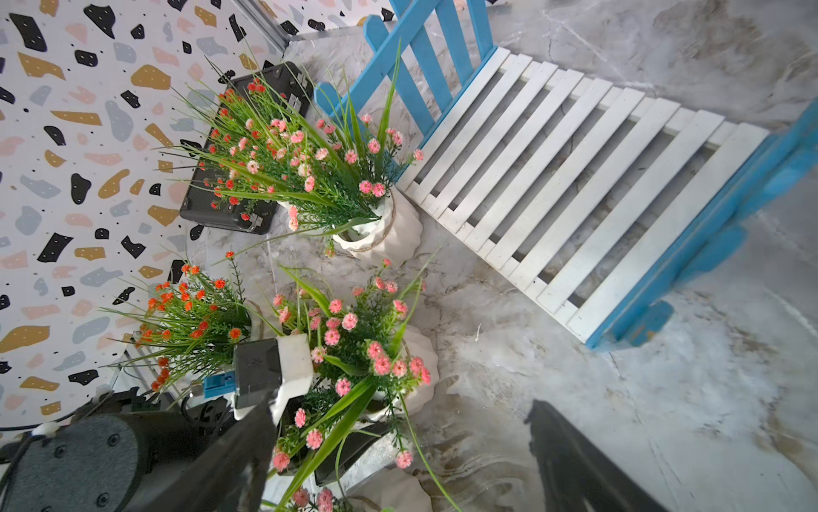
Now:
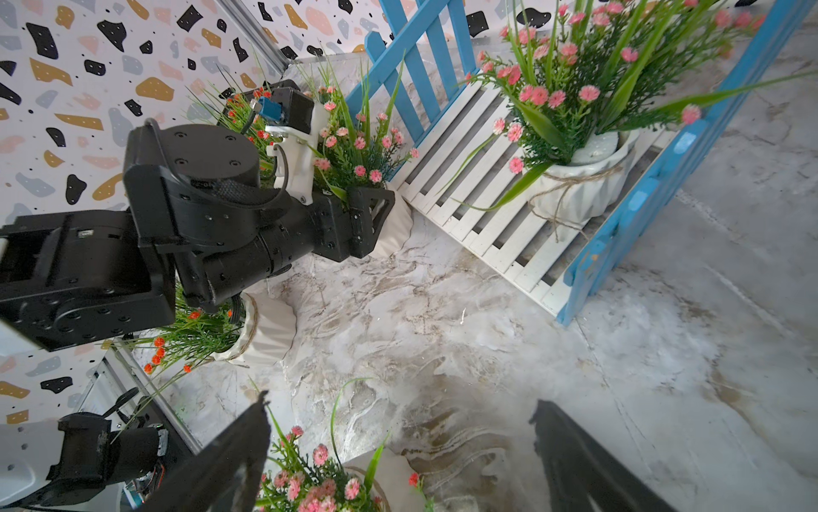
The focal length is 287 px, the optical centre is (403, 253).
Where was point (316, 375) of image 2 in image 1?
hidden
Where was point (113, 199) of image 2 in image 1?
[119, 197]
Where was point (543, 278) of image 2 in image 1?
[570, 298]
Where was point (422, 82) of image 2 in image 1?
[430, 65]
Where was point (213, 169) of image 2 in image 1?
moved
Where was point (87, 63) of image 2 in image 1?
[78, 54]
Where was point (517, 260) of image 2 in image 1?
[539, 276]
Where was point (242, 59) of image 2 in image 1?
[240, 38]
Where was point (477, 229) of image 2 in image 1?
[494, 238]
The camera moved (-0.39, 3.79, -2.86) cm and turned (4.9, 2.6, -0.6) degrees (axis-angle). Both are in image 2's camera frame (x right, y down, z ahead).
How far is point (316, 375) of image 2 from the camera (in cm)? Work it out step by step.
In image 1: hidden, so can't triangulate
Depth by eye ≈ 38.5 cm
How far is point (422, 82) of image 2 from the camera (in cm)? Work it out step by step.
In image 1: (430, 65)
Lens distortion: small, but non-square pixels can throw off triangulation
Depth by eye ≈ 35.4 cm
